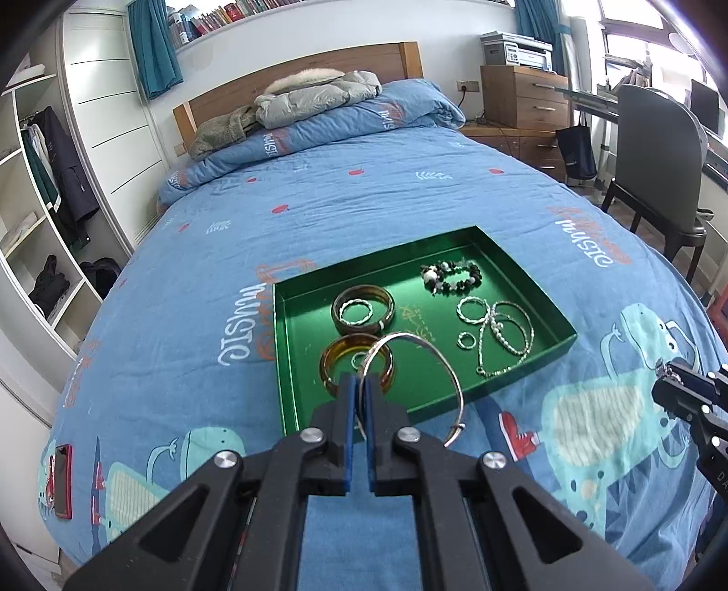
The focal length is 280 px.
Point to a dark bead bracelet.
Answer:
(451, 275)

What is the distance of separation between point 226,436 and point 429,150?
0.949 metres

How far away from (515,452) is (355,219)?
1.514ft

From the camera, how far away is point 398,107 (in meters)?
1.061

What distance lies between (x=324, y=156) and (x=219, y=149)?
0.572m

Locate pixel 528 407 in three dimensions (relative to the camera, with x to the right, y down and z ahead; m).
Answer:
(0.159, 0.096, 0.218)

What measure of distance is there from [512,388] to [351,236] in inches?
13.96

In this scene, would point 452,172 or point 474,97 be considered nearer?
point 452,172

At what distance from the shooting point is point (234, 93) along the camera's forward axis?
3.940 ft

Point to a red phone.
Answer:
(62,478)

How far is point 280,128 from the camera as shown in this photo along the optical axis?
1058 mm

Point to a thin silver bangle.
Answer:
[428,350]

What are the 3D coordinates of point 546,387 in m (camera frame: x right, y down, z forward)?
(0.186, 0.081, 0.226)

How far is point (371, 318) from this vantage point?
32.8 cm

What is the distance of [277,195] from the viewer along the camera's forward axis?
2.337 ft

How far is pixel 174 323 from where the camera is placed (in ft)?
1.326

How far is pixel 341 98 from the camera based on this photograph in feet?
3.316

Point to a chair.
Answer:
(655, 159)

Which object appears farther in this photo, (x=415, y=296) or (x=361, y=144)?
(x=361, y=144)

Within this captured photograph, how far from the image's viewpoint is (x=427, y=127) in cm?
112.5

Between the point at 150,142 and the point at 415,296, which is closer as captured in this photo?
the point at 415,296
